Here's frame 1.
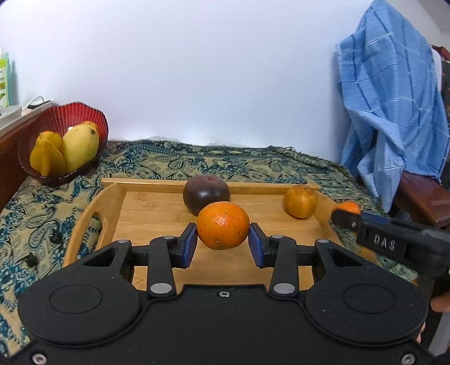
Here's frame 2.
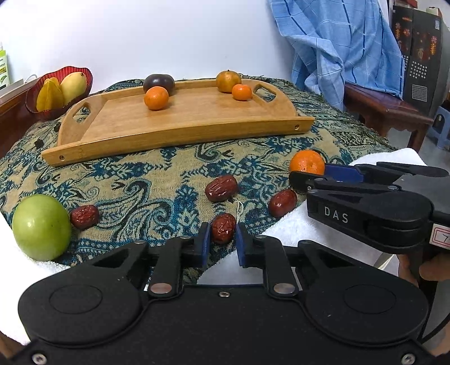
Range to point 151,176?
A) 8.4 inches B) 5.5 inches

A) 8.4 inches

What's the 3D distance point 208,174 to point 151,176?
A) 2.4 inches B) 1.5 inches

A) 2.4 inches

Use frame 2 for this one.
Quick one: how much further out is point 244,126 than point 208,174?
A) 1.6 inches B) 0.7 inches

A) 1.6 inches

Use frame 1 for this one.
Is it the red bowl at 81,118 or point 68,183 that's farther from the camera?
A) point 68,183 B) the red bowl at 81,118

B) the red bowl at 81,118

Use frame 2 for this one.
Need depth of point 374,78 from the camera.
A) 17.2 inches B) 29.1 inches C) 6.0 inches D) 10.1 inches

B) 29.1 inches

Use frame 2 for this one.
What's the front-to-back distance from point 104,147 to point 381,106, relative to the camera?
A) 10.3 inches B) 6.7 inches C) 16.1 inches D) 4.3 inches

A) 10.3 inches

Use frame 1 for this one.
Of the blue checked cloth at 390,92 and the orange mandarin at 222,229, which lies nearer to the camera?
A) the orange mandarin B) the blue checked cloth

A) the orange mandarin

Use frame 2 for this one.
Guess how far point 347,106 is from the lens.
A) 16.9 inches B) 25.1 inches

B) 25.1 inches

